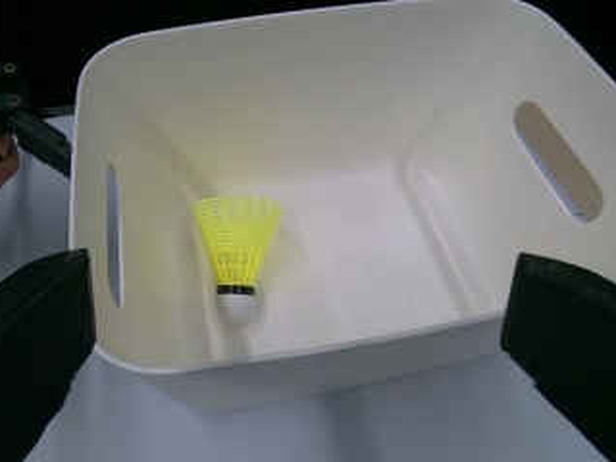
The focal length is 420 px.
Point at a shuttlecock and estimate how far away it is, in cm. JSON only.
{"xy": [235, 247], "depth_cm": 28.1}
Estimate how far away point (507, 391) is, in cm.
27.2
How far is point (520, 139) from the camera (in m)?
0.269
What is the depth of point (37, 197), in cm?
34.9
